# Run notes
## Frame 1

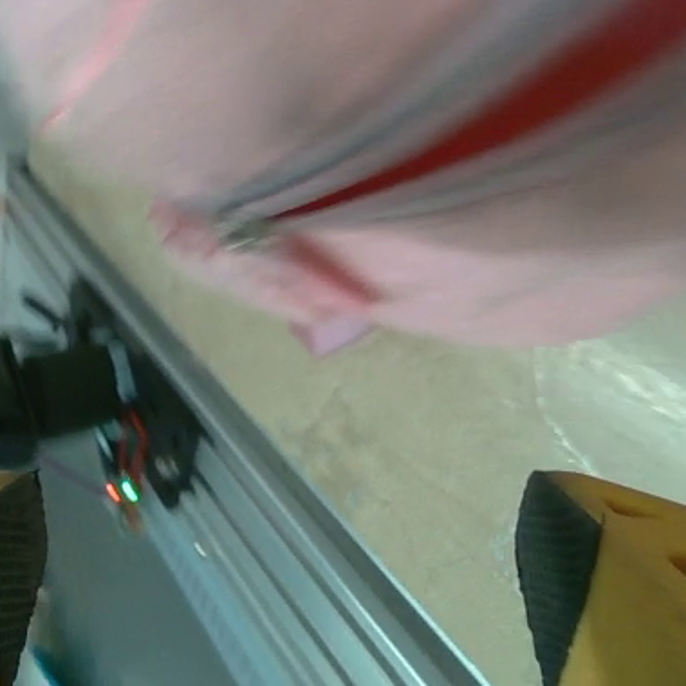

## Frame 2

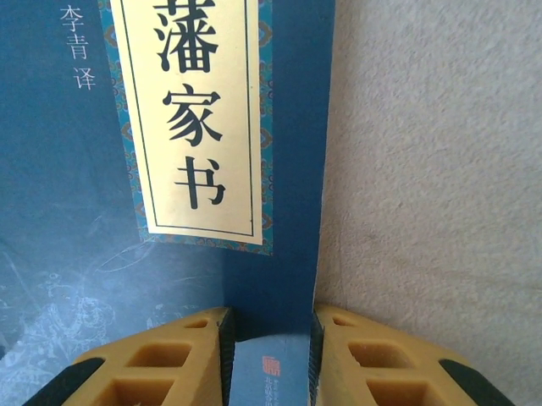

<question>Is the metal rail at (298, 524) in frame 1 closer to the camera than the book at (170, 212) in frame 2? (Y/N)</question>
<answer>N</answer>
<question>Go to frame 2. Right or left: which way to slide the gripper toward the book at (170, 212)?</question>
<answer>Left</answer>
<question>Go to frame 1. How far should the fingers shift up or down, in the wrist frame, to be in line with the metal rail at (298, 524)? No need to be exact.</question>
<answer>Down by 20 centimetres</answer>
